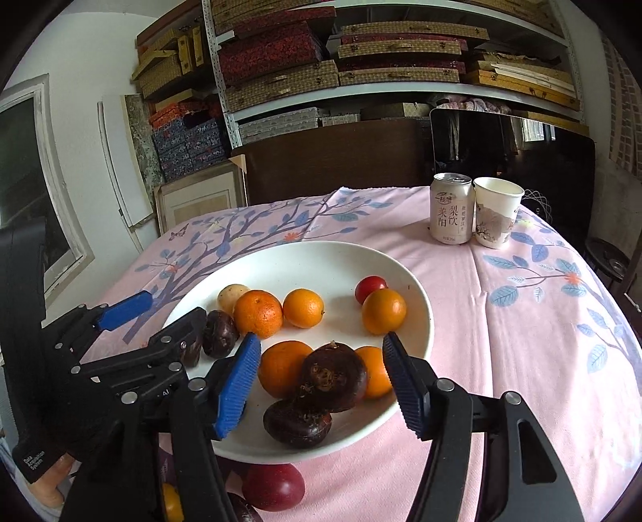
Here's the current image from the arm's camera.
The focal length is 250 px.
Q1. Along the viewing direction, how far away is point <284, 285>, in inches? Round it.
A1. About 11 inches.

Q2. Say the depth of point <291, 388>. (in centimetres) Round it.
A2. About 15 centimetres.

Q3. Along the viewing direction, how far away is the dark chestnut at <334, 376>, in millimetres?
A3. About 126 millimetres.

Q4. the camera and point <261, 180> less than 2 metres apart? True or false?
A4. True.

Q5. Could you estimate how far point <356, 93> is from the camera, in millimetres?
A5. About 839 millimetres.

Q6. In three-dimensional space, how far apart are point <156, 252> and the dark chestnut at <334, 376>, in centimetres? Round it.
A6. About 54 centimetres.

